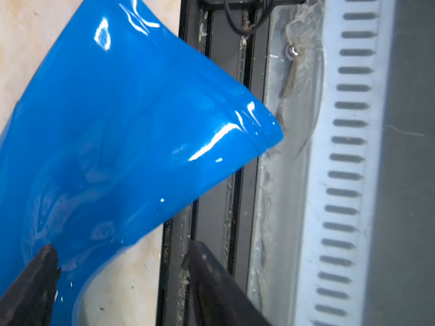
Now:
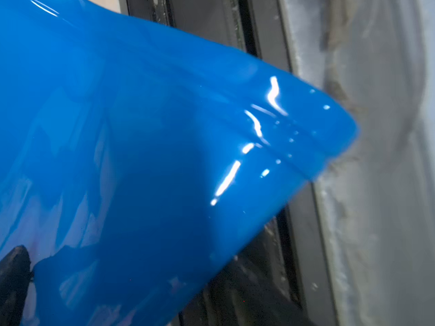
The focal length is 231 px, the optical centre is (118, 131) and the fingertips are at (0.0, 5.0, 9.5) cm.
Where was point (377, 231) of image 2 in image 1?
[280, 188]
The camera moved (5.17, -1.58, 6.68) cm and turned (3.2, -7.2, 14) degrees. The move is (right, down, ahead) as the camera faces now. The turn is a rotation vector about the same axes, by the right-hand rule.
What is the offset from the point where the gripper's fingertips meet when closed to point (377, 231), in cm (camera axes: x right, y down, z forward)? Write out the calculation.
In image 1: (280, 188)
Lens distortion: small
Without the rotation = (280, 188) rotated by (-3.2, 7.2, -14) degrees = (342, 159)
Shift in y = 159 - 231 = -72 px
Pixels from centre = 159 - 131 = 28 px
Depth = (focal length * move down - pixels from centre * move ahead) / shift = (231 * (-1.58) - 28 * 6.68) / (-72) = (-364.98 - 187.04) / (-72) = -552.02 / (-72) = 7.7 cm
Right of the camera = (x - centre x) * depth / focal length = (377 - 118) * 7.7 / 231 = 8.6 cm
Down from the camera = (y - centre y) * depth / focal length = (231 - 131) * 7.7 / 231 = 3.3 cm
Offset = (right, down, depth) - fingertips = (8.6, 3.3, 7.7) - (0.0, 5.0, 9.5) = (8.6, -1.7, -1.8) cm
If I closed now, would that point be between the fingertips? no
